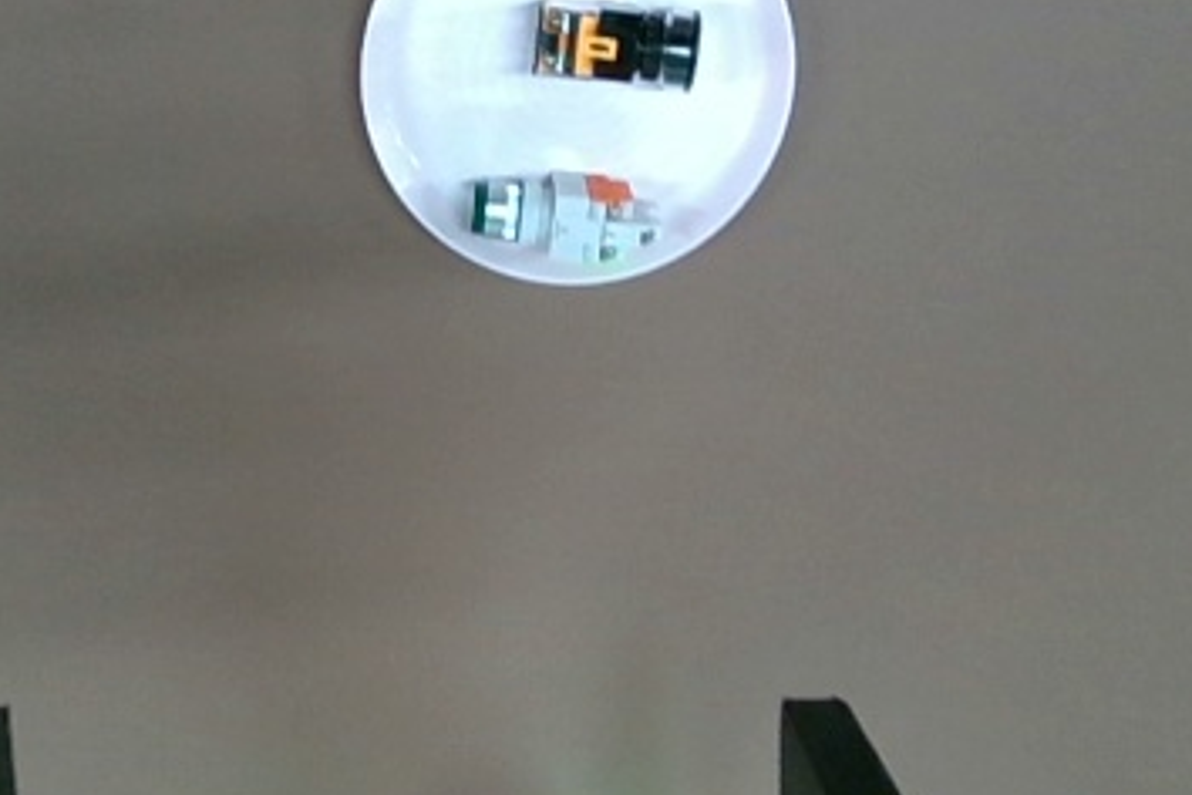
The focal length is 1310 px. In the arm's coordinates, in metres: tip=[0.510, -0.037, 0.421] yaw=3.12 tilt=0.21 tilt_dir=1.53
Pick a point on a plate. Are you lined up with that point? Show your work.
Plate: pixel (462, 112)
Spot straight below the gripper: (451, 75)
Offset right in the image ≈ 0.004 m
Offset up in the image ≈ -0.016 m
Image right, in the arm's axes = (cos(yaw), sin(yaw)) = (cos(3.12), sin(3.12)) = (-1.000, 0.022)
Image up, in the arm's axes = (-sin(yaw), cos(yaw)) = (-0.022, -1.000)
Move = offset right · image right + offset up · image up = 0.004 · (-1.000, 0.022) + (-0.016) · (-0.022, -1.000) = (-0.004, 0.016) m
Target = tip + move = (0.510, -0.037) + (-0.004, 0.016) = (0.506, -0.021) m
Length of the move = √((-0.004)² + 0.016²) = 0.016 m
Lined up (within 0.02 m)? 0.016 < 0.02, so yes
